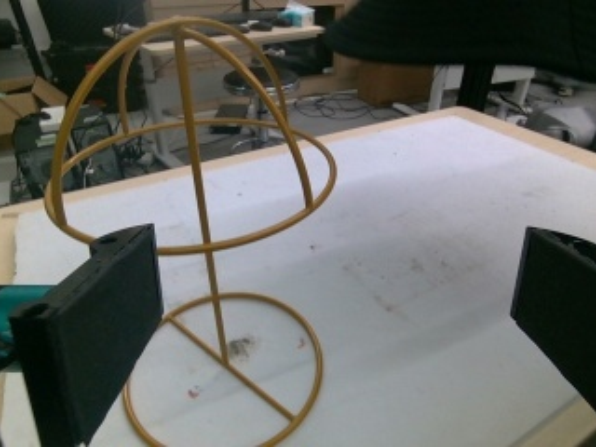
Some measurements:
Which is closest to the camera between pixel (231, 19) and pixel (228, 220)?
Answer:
pixel (228, 220)
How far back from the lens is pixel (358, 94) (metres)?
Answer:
3.0 m
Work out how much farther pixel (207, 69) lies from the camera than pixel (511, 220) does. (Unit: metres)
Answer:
2.0 m
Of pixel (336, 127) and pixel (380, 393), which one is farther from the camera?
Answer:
pixel (336, 127)
